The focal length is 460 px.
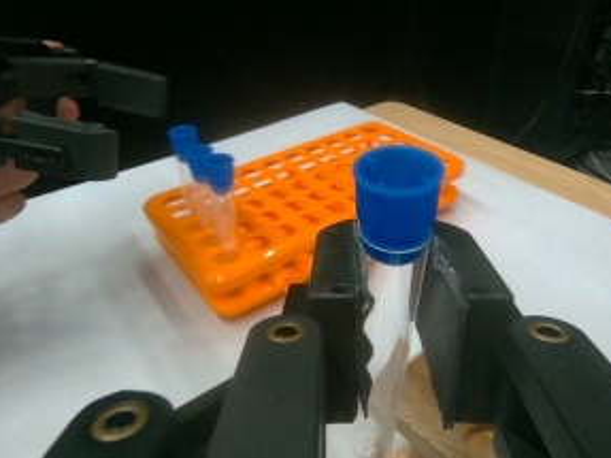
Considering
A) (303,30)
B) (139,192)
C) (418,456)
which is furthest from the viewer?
(303,30)

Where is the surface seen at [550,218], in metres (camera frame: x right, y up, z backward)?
(0.217, 0.010, -0.393)

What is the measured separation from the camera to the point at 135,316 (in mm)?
335

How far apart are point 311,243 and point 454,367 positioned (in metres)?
0.24

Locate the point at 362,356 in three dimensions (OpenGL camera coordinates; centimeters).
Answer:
(1.1, -2.5, -8.9)

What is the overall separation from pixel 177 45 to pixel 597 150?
5.330ft

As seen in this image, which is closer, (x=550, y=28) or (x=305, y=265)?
(x=305, y=265)

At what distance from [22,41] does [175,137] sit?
98mm

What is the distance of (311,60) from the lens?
1417 millimetres

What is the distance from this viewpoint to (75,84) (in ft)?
0.91

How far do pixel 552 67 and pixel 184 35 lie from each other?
104.4 centimetres

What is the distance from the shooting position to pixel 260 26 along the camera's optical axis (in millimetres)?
1253

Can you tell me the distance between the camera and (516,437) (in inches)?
2.68

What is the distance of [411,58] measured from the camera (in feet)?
5.21

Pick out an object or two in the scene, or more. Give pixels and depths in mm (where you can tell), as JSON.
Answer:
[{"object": "clear test tube", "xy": [390, 333]}, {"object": "wooden rack", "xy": [426, 433], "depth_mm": 155}]

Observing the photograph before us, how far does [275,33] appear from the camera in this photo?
129.2cm

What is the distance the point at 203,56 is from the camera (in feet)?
3.83

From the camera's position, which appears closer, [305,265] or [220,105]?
[305,265]
